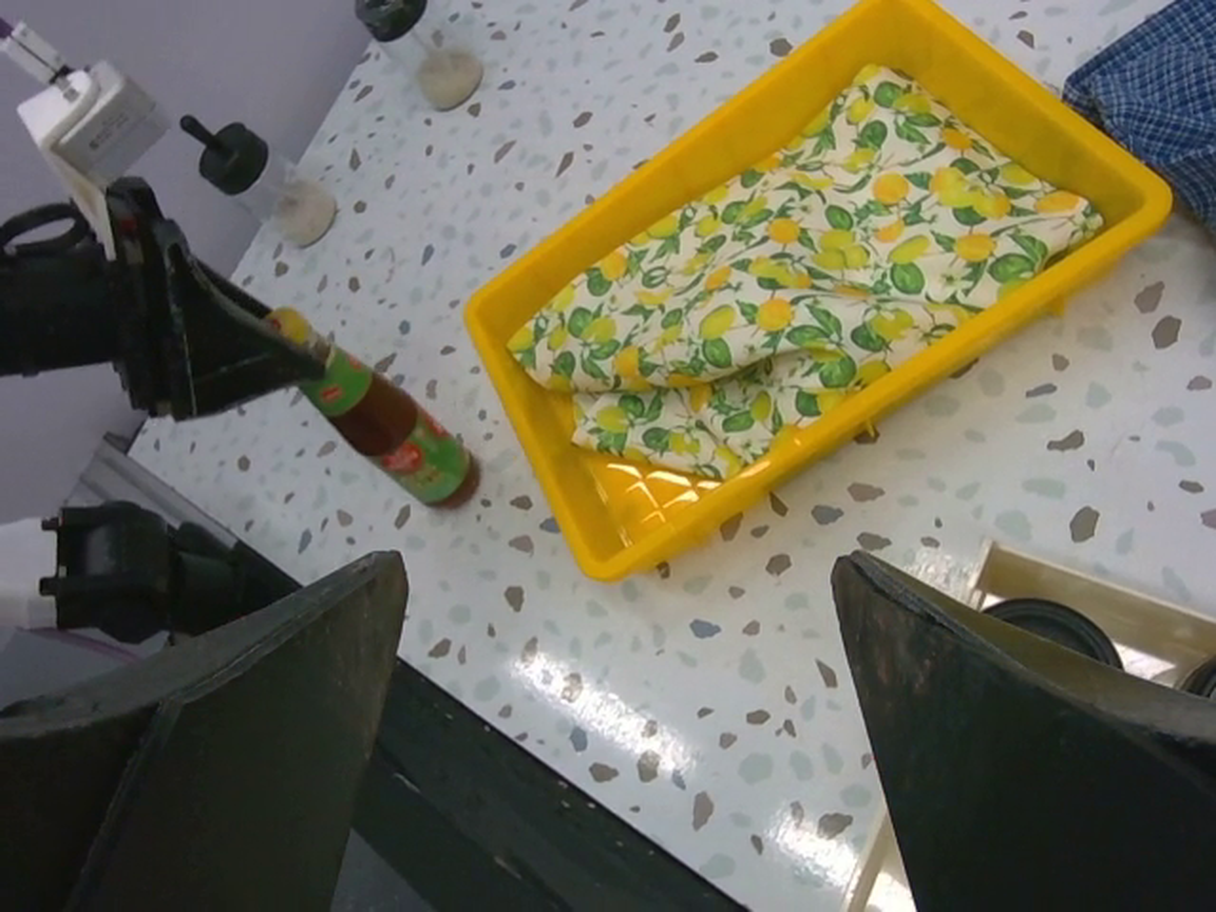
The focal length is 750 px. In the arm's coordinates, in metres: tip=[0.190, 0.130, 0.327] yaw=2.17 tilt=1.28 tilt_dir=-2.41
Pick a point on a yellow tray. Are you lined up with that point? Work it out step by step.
Yellow tray: at (627, 513)
Spot straight below the gripper: (857, 684)
Gap right in the picture ~ -0.137 m
Gap up in the picture ~ 0.117 m
Picture right, in the arm's axes = (cos(yaw), sin(yaw)) = (cos(2.17), sin(2.17)) = (-0.564, 0.826)
Picture up, in the arm's axes = (-sin(yaw), cos(yaw)) = (-0.826, -0.564)
Move = gap right * picture right + gap up * picture up = -0.137 * (-0.564, 0.826) + 0.117 * (-0.826, -0.564) = (-0.019, -0.179) m
Goal = tip + move = (0.190, 0.130) + (-0.019, -0.179) = (0.171, -0.049) m
Distance to move = sqrt((-0.019)**2 + (-0.179)**2) = 0.180 m
Lined up (within 0.02 m)? 0.180 >= 0.02, so no
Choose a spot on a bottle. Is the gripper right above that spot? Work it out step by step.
Bottle: at (382, 422)
Spot straight below the gripper: (857, 684)
Gap right in the picture ~ -0.265 m
Gap up in the picture ~ 0.167 m
Picture right, in the arm's axes = (cos(yaw), sin(yaw)) = (cos(2.17), sin(2.17)) = (-0.564, 0.826)
Picture up, in the arm's axes = (-sin(yaw), cos(yaw)) = (-0.826, -0.564)
Move = gap right * picture right + gap up * picture up = -0.265 * (-0.564, 0.826) + 0.167 * (-0.826, -0.564) = (0.012, -0.313) m
Goal = tip + move = (0.190, 0.130) + (0.012, -0.313) = (0.202, -0.183) m
Distance to move = sqrt(0.012**2 + (-0.313)**2) = 0.313 m
Lined up (within 0.02 m)? 0.313 >= 0.02, so no
